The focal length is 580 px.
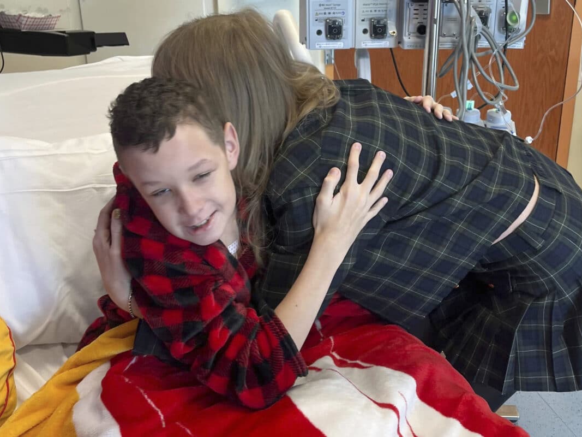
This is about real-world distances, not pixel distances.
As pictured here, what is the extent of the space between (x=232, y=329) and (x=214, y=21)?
523 mm

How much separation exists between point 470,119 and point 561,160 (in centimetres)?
135

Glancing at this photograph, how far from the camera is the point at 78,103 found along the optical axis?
5.54ft

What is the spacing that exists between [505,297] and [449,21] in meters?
1.03

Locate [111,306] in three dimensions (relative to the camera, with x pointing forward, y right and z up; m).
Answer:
(1.08, -0.33, -0.16)

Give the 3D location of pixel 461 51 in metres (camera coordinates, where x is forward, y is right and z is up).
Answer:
(1.81, 0.53, 0.52)

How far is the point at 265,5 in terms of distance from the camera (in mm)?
3177

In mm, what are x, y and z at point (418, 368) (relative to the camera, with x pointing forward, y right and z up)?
(964, 213, -249)

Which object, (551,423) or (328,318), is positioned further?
(551,423)

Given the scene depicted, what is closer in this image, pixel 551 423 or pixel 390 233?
pixel 390 233

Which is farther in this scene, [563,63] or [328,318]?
[563,63]

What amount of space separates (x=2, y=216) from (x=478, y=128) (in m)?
0.94

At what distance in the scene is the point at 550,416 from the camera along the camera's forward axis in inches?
64.8

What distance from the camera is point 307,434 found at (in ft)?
2.62

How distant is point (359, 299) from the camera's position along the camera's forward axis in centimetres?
113

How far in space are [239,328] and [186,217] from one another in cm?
19

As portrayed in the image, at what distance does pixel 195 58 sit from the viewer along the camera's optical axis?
950mm

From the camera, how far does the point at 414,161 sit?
1.01 meters

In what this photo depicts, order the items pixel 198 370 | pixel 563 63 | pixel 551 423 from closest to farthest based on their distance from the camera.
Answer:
pixel 198 370, pixel 551 423, pixel 563 63

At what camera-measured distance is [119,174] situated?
1013 millimetres

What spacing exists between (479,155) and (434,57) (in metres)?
0.82

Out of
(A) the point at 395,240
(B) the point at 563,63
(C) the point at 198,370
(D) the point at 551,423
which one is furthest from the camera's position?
(B) the point at 563,63

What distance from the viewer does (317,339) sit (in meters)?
1.14
